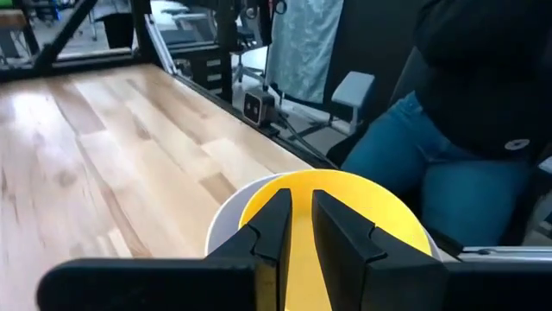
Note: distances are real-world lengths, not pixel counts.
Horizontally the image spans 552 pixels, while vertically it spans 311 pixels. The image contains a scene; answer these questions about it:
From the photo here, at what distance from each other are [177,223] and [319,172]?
156 mm

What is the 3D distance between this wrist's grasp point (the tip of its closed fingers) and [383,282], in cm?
5.9

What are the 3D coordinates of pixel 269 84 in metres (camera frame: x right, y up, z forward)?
(-0.094, 0.822, 3.104)

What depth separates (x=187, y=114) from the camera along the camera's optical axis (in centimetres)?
49.0

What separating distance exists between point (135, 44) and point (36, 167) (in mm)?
515

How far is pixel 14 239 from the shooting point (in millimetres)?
254

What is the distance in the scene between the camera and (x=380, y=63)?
2043 mm

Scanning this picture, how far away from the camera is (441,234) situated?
29.5cm

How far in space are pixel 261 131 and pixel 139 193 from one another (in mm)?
203

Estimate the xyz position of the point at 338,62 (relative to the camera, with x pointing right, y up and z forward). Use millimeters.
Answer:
(504, 796, 2321)

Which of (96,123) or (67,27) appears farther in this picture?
(67,27)

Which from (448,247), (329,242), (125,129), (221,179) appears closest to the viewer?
(329,242)

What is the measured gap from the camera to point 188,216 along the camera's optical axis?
292mm

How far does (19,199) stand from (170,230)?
17.4 cm

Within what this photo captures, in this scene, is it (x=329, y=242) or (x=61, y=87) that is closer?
(x=329, y=242)

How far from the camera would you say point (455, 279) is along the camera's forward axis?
1.36 inches

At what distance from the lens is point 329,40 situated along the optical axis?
91.61 inches

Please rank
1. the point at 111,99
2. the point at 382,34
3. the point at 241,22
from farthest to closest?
the point at 382,34 > the point at 241,22 > the point at 111,99

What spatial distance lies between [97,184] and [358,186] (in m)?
0.293

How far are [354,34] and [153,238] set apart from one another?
2.257m

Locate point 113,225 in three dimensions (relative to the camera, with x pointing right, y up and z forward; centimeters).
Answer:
(-16.4, -6.6, 27.6)

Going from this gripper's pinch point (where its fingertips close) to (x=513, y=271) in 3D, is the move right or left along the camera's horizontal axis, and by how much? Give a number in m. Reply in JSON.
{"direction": "right", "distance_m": 0.019}

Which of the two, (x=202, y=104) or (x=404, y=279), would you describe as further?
(x=202, y=104)

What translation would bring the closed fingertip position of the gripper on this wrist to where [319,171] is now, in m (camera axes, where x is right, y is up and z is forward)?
(0.024, 0.008, 0.119)

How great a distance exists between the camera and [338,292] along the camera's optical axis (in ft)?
0.251

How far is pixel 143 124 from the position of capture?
45.0 cm

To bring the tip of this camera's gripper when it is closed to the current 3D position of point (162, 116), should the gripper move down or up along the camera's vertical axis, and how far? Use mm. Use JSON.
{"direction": "up", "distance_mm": 92}
